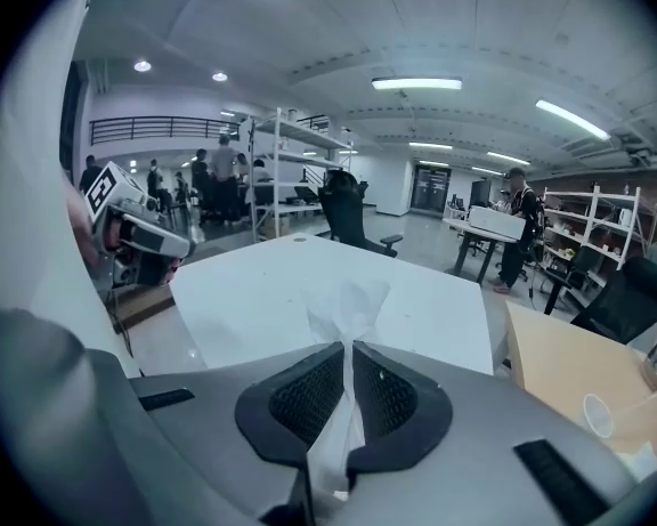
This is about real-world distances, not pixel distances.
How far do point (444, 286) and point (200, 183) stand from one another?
3.88 metres

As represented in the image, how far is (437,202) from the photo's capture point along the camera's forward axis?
523.8cm

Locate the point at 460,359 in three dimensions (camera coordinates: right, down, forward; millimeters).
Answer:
(220, 169, 222)

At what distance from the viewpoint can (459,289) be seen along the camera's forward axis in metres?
0.42

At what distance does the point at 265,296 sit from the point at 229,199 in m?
3.27

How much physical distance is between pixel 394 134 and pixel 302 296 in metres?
6.21

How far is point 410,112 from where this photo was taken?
281.7 centimetres

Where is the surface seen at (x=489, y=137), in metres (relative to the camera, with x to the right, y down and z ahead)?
(3.982, -3.216, 2.618)

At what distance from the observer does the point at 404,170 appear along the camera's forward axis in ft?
16.89

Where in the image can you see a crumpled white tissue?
(347, 306)

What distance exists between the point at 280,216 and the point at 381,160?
5.00 meters

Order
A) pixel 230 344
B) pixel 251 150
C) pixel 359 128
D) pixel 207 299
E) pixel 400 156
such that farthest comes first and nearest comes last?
pixel 400 156 > pixel 359 128 > pixel 251 150 > pixel 207 299 > pixel 230 344

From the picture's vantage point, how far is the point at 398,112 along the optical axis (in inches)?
115.86

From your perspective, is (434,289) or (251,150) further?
(251,150)

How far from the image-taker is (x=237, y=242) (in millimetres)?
2628

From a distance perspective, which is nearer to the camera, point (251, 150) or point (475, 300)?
point (475, 300)

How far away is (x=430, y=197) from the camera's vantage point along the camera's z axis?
17.462 feet

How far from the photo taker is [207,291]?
38.6 centimetres
